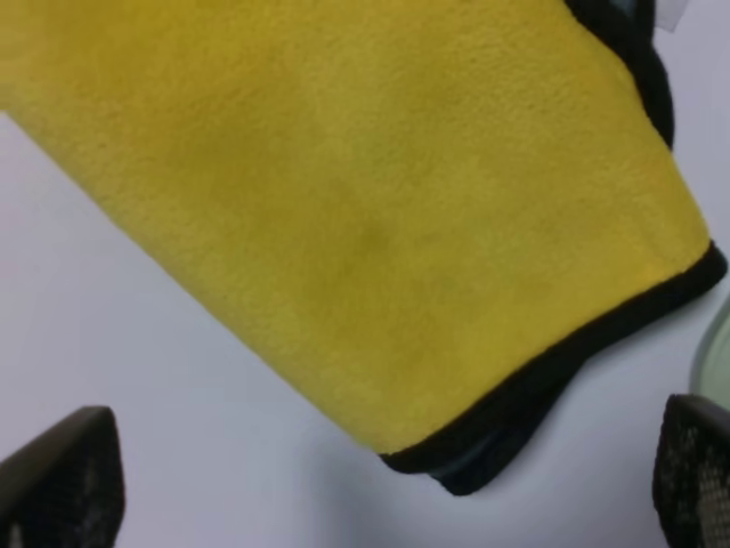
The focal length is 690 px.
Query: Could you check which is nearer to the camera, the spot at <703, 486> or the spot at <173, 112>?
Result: the spot at <703, 486>
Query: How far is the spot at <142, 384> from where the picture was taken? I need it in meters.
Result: 0.216 m
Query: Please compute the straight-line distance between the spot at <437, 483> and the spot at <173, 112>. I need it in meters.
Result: 0.141 m
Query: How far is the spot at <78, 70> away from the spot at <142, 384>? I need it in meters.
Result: 0.095 m
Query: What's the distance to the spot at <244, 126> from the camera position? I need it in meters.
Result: 0.179 m
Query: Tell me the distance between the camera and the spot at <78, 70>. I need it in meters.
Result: 0.172 m
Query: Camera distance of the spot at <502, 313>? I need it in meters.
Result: 0.197 m
